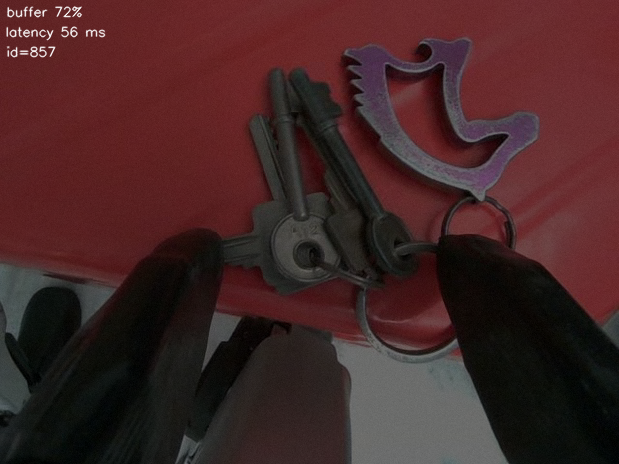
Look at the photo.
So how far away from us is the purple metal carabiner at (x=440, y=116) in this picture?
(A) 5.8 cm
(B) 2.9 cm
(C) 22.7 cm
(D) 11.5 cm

(D) 11.5 cm

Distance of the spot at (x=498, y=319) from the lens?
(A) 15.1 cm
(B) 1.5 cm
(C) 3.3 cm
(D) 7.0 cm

(D) 7.0 cm

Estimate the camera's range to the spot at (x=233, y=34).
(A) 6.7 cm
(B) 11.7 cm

(B) 11.7 cm

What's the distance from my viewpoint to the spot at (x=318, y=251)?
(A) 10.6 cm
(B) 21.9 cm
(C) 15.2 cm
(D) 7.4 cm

(A) 10.6 cm

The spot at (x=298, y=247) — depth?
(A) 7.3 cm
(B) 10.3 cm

(B) 10.3 cm

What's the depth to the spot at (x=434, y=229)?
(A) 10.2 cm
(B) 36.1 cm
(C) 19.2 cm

(A) 10.2 cm

